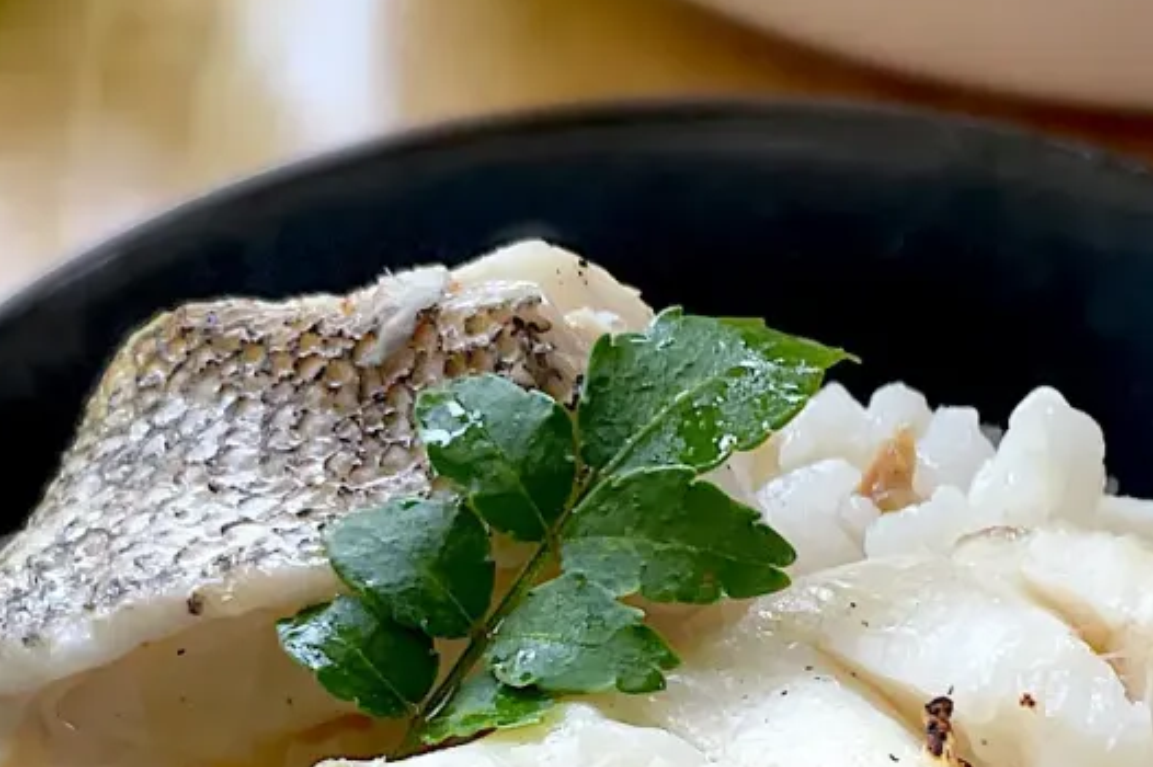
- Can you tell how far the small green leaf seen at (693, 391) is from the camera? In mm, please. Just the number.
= 254
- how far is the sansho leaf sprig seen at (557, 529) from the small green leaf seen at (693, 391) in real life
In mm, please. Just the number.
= 12
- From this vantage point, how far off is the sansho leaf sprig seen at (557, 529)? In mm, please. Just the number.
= 253
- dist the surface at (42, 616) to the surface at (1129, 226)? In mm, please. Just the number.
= 88
